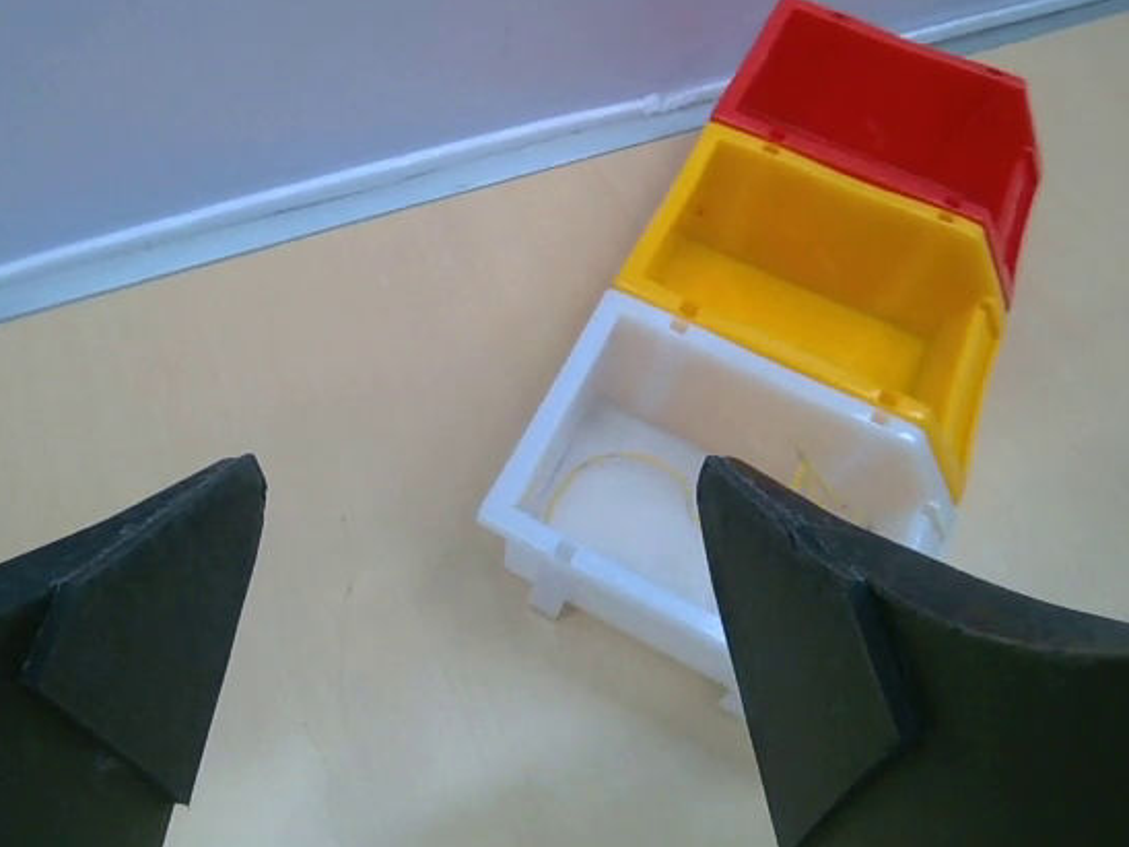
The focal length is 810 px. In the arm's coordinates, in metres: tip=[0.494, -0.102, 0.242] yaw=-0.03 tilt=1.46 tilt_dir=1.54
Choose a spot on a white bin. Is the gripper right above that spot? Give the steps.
White bin: pixel (590, 505)
Where the gripper would land: (477, 712)
Error right in the image ≈ 0.051 m
Error up in the image ≈ 0.092 m
Image right, in the arm's axes = (cos(yaw), sin(yaw)) = (cos(-0.03), sin(-0.03)) = (1.000, -0.030)
Image up, in the arm's axes = (-sin(yaw), cos(yaw)) = (0.030, 1.000)
Move = error right * image right + error up * image up = 0.051 * (1.000, -0.030) + 0.092 * (0.030, 1.000) = (0.054, 0.090) m
Goal = tip + move = (0.494, -0.102) + (0.054, 0.090) = (0.548, -0.012) m
Distance to move = sqrt(0.054^2 + 0.090^2) = 0.105 m
Lined up (within 0.02 m)? 0.105 >= 0.02, so no
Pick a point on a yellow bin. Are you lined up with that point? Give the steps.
Yellow bin: pixel (841, 279)
Where the gripper would land: (477, 712)
Error right in the image ≈ 0.190 m
Error up in the image ≈ 0.212 m
Image right, in the arm's axes = (cos(yaw), sin(yaw)) = (cos(-0.03), sin(-0.03)) = (1.000, -0.030)
Image up, in the arm's axes = (-sin(yaw), cos(yaw)) = (0.030, 1.000)
Move = error right * image right + error up * image up = 0.190 * (1.000, -0.030) + 0.212 * (0.030, 1.000) = (0.196, 0.206) m
Goal = tip + move = (0.494, -0.102) + (0.196, 0.206) = (0.690, 0.104) m
Distance to move = sqrt(0.196^2 + 0.206^2) = 0.284 m
Lined up (within 0.02 m)? 0.284 >= 0.02, so no
